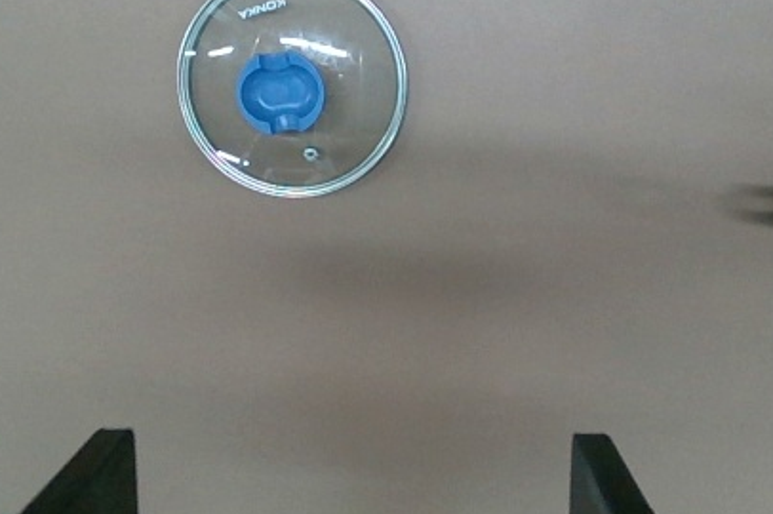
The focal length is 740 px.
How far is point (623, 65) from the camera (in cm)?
54.2
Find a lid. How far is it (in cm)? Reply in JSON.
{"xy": [290, 59], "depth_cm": 50.2}
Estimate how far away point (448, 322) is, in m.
0.588
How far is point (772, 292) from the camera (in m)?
0.571
